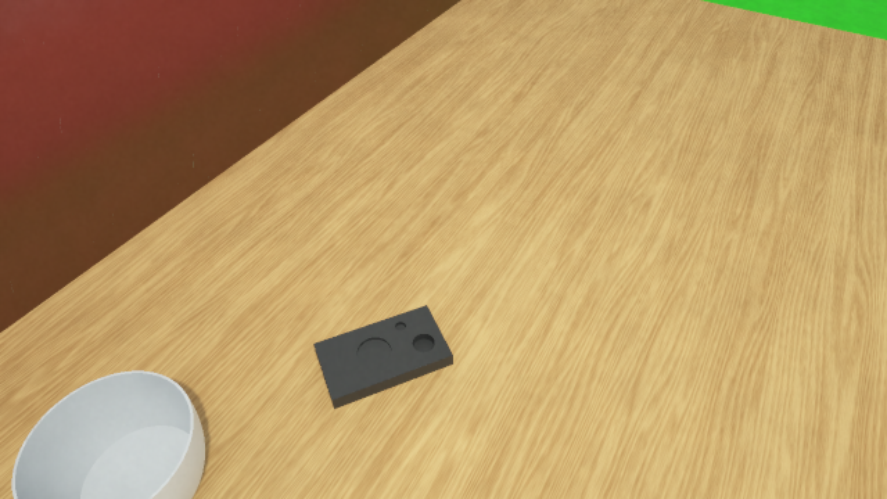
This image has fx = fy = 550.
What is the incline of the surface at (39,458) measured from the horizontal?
Approximately 85 degrees.
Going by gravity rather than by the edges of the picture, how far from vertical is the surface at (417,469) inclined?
Approximately 90 degrees.
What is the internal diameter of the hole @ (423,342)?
Approximately 2 centimetres.
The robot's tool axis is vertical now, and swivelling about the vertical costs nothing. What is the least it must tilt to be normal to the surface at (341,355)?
Approximately 0 degrees.
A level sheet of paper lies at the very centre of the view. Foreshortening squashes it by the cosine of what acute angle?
Approximately 43 degrees.
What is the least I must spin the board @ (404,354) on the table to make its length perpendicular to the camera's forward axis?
Approximately 24 degrees.
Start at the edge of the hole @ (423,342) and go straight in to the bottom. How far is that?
Approximately 1 centimetre.
